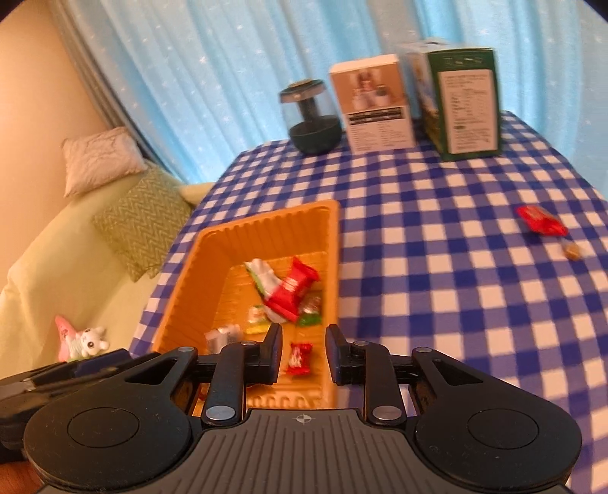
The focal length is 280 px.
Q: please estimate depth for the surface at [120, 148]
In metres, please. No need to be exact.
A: roughly 1.10 metres
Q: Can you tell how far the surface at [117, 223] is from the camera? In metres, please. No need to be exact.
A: roughly 1.03 metres
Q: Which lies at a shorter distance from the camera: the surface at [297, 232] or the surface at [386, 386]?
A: the surface at [386, 386]
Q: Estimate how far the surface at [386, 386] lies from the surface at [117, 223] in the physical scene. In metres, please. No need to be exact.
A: roughly 1.28 metres
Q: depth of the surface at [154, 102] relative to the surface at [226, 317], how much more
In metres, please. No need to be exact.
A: roughly 0.71 metres
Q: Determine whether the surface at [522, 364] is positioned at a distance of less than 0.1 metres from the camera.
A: no
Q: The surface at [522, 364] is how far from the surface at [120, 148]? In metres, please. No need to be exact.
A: roughly 1.57 metres
